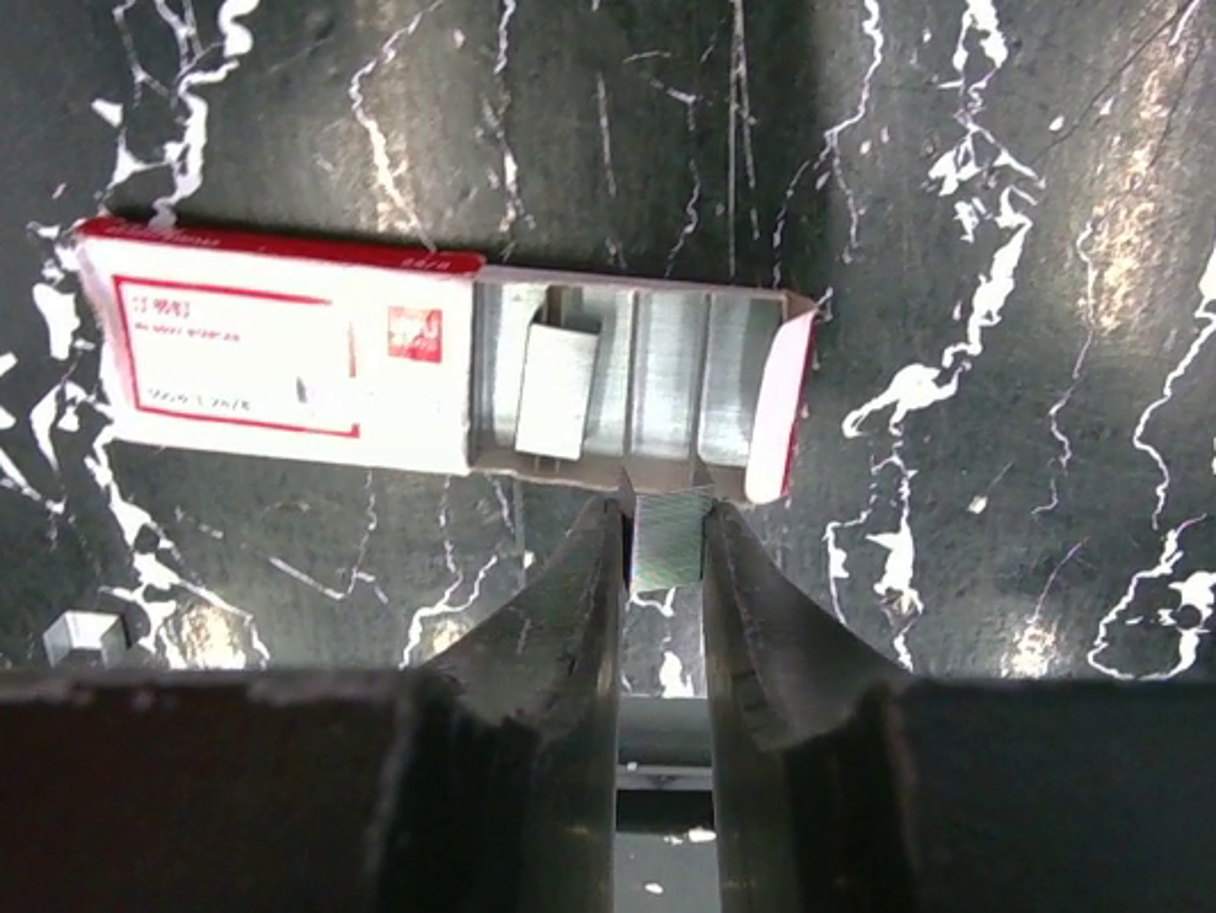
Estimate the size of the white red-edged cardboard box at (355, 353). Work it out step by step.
True size: about 12.4 cm
Opposite edges: (103, 328), (800, 398)
Apparent size = sqrt((800 - 103)^2 + (398 - 328)^2) = 701 px
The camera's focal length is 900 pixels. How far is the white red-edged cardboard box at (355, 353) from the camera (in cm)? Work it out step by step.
Distance from the camera = focal length * true size / apparent size = 900 * 12.4 / 701 = 15.9 cm
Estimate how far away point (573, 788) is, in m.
0.07
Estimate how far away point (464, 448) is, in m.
0.16
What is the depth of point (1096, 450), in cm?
17.5
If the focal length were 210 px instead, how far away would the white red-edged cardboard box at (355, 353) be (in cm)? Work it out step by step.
Distance from the camera = focal length * true size / apparent size = 210 * 12.4 / 701 = 3.7 cm
